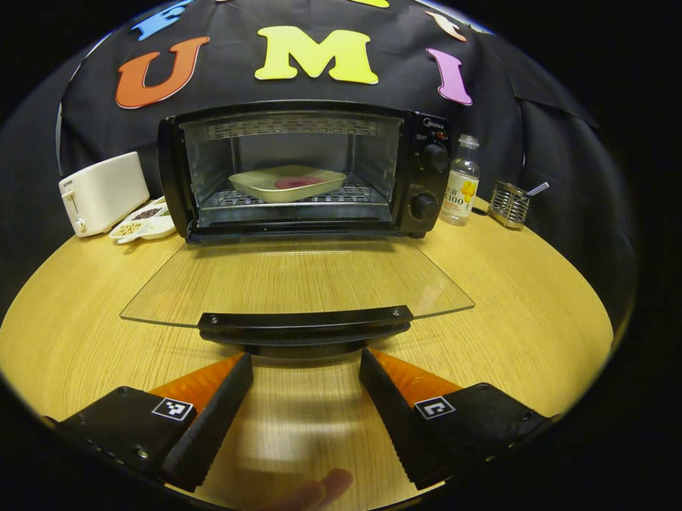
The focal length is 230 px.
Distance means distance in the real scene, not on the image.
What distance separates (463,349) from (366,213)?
0.658ft

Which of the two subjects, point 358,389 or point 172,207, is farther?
point 172,207

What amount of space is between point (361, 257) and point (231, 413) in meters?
0.218

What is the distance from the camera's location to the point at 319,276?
0.225 meters

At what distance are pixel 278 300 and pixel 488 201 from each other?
0.855 m

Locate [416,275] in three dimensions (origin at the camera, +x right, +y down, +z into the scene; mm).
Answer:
(83, 24, 238)

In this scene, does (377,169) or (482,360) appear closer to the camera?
(482,360)

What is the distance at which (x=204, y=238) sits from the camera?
23.4cm

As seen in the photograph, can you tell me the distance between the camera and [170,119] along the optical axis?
0.460ft

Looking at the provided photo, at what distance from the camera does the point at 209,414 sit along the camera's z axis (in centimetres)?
5.9

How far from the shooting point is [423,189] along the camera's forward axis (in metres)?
0.244

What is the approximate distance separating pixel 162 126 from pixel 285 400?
0.986 feet

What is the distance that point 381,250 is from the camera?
27.7 cm

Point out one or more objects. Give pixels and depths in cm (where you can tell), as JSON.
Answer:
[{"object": "door handle", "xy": [304, 324], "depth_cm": 11.9}, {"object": "wooden table", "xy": [530, 297]}]

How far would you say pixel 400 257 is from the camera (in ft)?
0.875

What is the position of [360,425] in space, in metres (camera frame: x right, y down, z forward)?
(0.017, 0.117, 0.101)

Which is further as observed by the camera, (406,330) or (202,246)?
(202,246)

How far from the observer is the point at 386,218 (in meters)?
0.273
